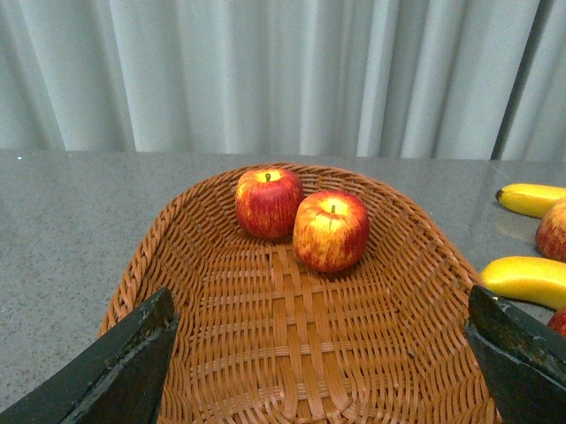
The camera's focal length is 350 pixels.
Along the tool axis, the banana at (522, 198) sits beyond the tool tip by 313 mm.
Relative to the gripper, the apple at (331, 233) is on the right.
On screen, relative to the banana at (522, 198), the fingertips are lower.
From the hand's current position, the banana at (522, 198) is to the right.
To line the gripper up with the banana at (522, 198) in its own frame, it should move 291 mm right and 133 mm down.
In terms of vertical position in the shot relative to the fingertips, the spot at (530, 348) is further down.
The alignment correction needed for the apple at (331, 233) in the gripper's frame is 29 mm right and 87 mm down.
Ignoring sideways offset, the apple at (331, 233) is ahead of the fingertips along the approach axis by 161 mm.
